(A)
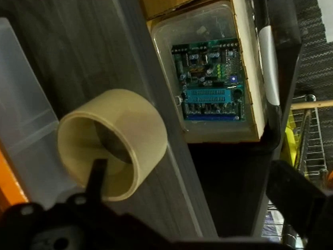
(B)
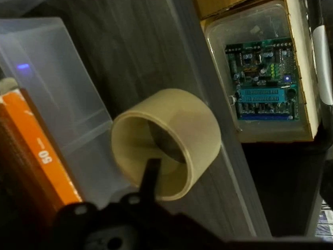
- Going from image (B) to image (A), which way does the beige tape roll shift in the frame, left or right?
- left
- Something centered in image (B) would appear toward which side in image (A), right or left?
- left
